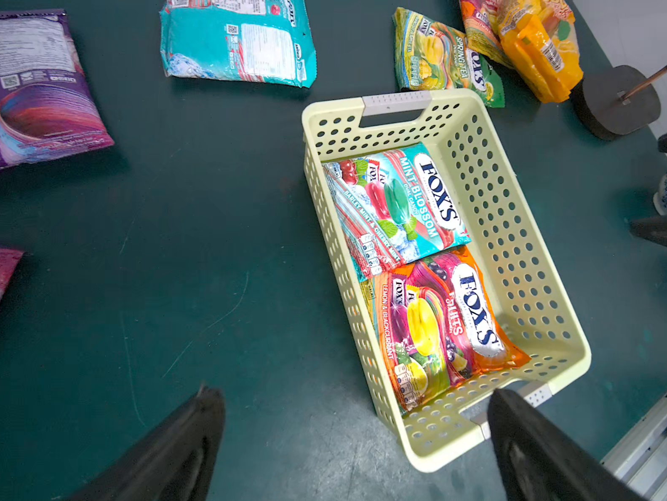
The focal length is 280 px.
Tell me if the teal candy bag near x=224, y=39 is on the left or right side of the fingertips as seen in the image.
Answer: Left.
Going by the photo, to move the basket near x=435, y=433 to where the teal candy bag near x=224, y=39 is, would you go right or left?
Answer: Left.
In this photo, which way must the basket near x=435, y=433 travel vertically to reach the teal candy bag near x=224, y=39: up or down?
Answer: Up.
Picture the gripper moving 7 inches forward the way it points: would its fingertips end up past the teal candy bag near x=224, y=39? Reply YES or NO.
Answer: NO.
